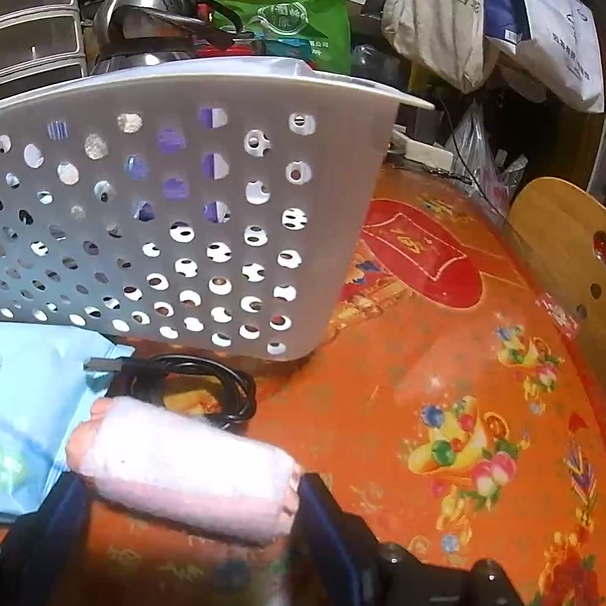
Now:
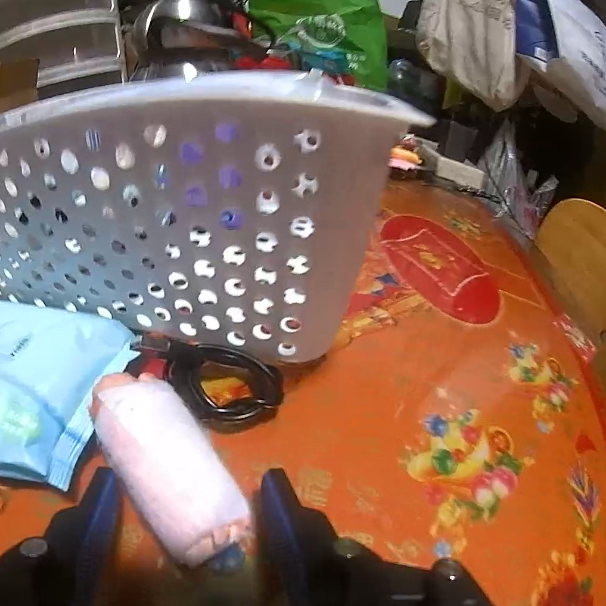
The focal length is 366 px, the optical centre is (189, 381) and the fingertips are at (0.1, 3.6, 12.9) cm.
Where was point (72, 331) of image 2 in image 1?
[46, 350]
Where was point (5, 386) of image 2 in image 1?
out of view
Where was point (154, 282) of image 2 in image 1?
[130, 284]
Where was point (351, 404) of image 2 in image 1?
[344, 401]
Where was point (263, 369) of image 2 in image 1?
[233, 375]
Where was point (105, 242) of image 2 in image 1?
[75, 243]
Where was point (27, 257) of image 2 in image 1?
out of view
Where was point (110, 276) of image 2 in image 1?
[82, 280]
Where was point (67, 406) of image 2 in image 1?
[52, 438]
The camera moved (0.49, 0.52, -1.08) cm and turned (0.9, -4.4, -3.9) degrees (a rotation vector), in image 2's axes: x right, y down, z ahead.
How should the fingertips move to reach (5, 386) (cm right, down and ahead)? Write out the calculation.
Same point in image 1: out of view, so can't triangulate
Estimated depth ≈ 13.7 cm
Right of the camera ≈ -7.6 cm
Down from the camera ≈ 0.2 cm
From the fingertips = (right, down, depth) − fingertips = (-7.6, 0.2, 13.7) − (0.1, 3.6, 12.9) = (-7.7, -3.4, 0.8) cm
If I closed now, would that point be between the fingertips? no
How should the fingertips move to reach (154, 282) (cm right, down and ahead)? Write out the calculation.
Same point in image 1: (130, 284)
Lens distortion: small
Corrected for the turn = (130, 284) rotated by (-0.9, 4.4, 3.9) degrees = (165, 288)
Parallax in x = 165 − 154 = 11 px
Pixels from centre = 165 − 189 = -24 px
Depth = (focal length × move right − pixels from centre × move ahead) ÷ parallax = (366 × 0.49 − (-24) × (-1.08)) ÷ 11 = (179.34 − 25.92) ÷ 11 = 153.42 ÷ 11 = 13.9 cm
Right of the camera = (x − centre x) × depth ÷ focal length = (154 − 189) × 13.9 ÷ 366 = -1.3 cm
Down from the camera = (y − centre y) × depth ÷ focal length = (282 − 381) × 13.9 ÷ 366 = -3.8 cm
From the fingertips = (right, down, depth) − fingertips = (-1.3, -3.8, 13.9) − (0.1, 3.6, 12.9) = (-1.4, -7.4, 1.0) cm
If I closed now, would that point be between the fingertips? no
